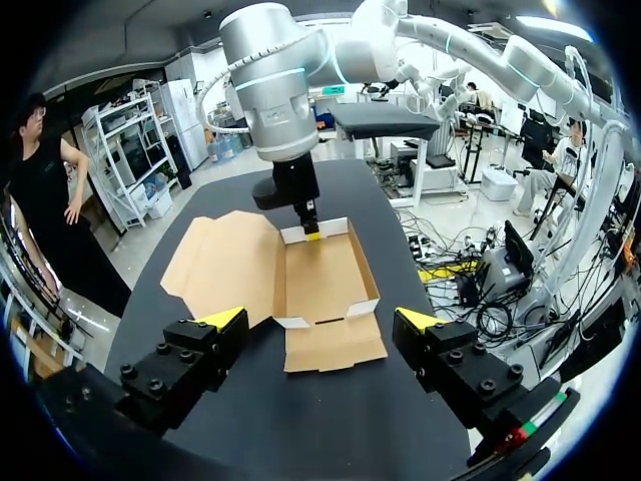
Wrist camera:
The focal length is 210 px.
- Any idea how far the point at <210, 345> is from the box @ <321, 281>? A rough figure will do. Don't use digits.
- Twenty-nine centimetres.
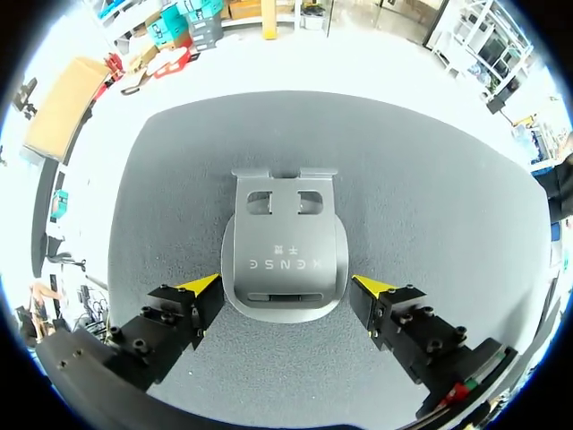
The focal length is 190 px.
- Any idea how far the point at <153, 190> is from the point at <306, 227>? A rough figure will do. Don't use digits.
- Thirteen centimetres.
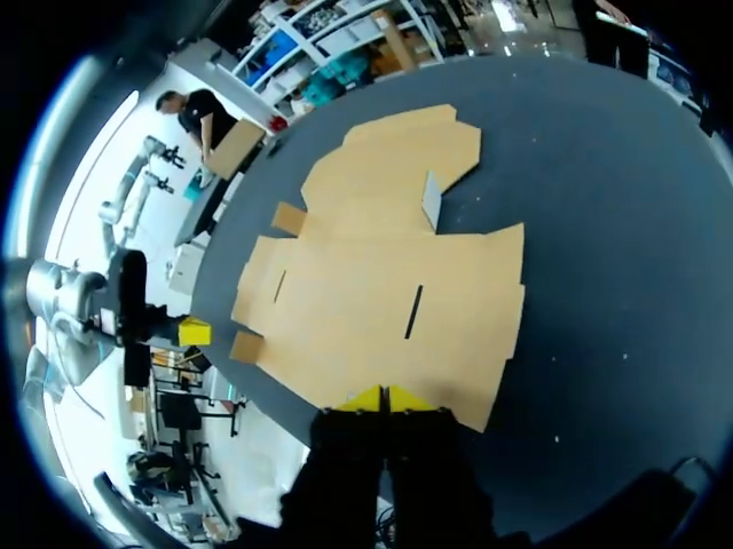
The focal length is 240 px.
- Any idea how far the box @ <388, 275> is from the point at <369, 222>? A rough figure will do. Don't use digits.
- Seven centimetres.
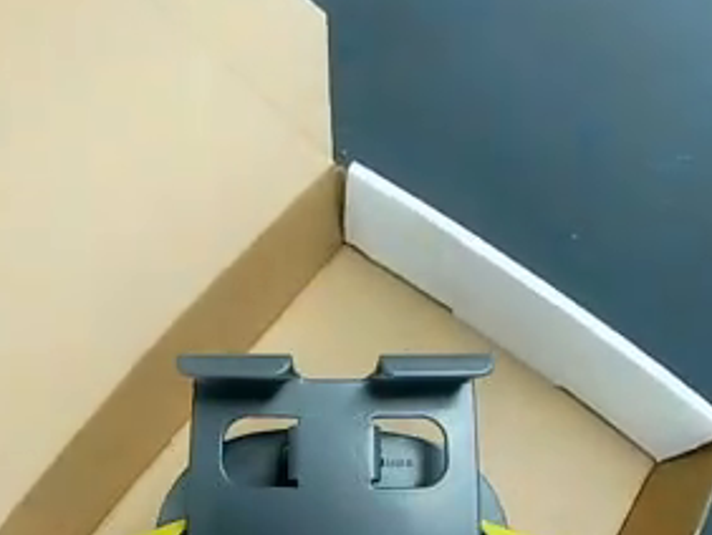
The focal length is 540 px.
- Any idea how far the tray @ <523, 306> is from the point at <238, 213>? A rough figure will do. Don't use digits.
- Eight centimetres.
